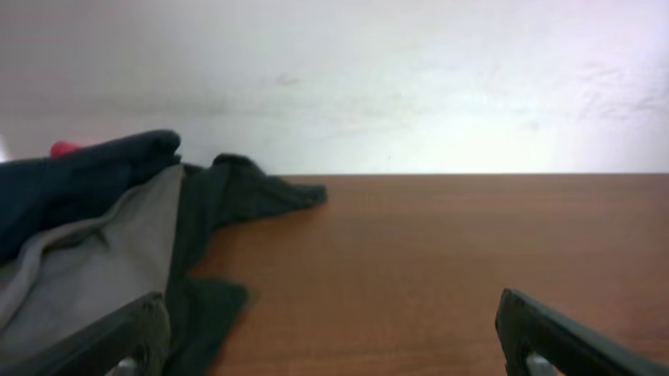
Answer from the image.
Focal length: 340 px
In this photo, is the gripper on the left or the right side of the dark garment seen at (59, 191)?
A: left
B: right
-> B
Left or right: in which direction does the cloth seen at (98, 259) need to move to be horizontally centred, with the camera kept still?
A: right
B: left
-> A
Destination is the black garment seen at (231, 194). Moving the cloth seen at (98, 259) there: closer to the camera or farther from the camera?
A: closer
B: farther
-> B
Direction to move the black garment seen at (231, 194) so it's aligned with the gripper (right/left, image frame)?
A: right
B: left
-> A
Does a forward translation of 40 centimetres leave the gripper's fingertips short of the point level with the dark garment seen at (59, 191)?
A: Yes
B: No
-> B
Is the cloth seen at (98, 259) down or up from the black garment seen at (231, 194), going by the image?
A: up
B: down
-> B
